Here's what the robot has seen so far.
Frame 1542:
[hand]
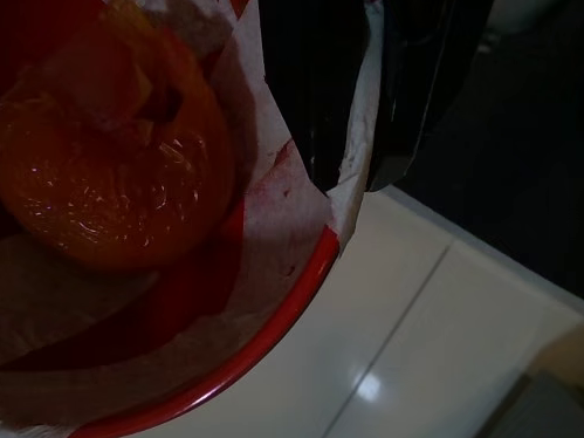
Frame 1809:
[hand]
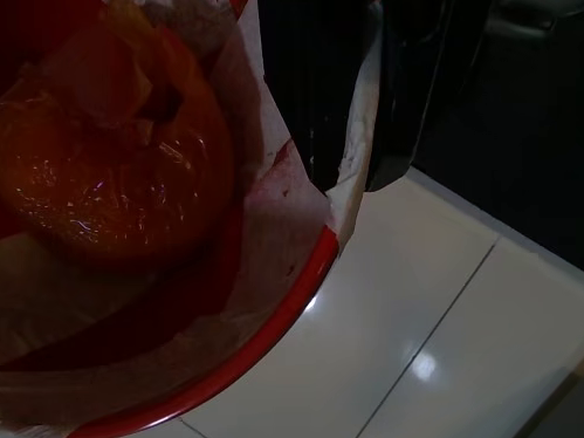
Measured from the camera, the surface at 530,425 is 707 mm away.
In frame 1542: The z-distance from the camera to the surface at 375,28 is 67 mm.
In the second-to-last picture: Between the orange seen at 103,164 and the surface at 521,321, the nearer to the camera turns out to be the orange seen at 103,164.
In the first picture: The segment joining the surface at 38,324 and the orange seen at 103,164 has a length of 65 mm.
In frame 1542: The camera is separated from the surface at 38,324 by 171 mm.
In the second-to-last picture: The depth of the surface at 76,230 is 158 mm.
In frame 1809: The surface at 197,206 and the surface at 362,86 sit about 121 mm from each other.
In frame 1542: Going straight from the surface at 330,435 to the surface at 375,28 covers 763 mm.
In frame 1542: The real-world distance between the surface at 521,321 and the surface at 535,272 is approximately 78 mm.
